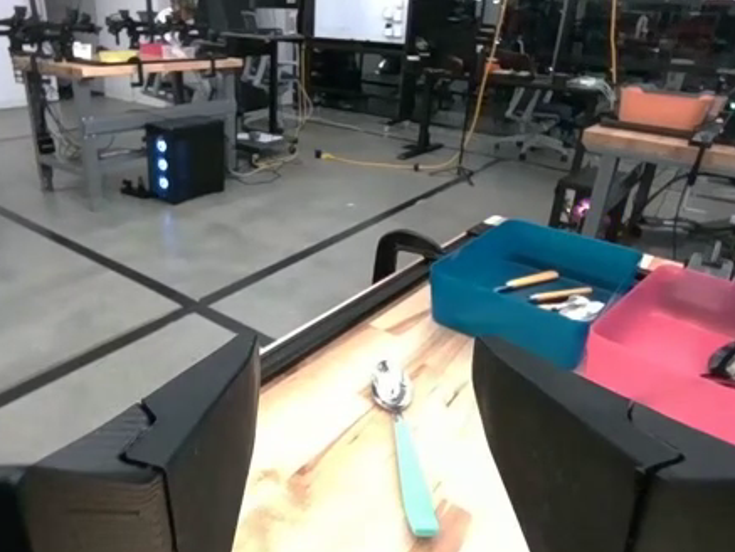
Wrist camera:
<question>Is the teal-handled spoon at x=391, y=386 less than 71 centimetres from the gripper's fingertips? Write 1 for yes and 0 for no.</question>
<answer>1</answer>
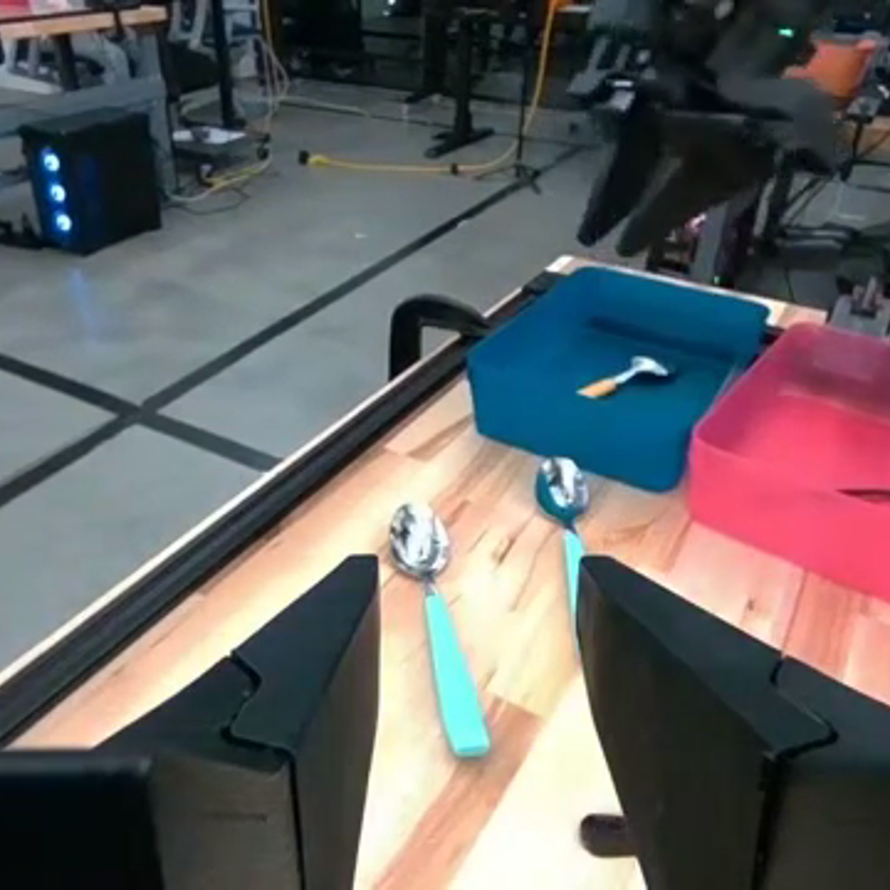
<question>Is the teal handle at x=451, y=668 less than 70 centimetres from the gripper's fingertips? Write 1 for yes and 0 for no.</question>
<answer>1</answer>
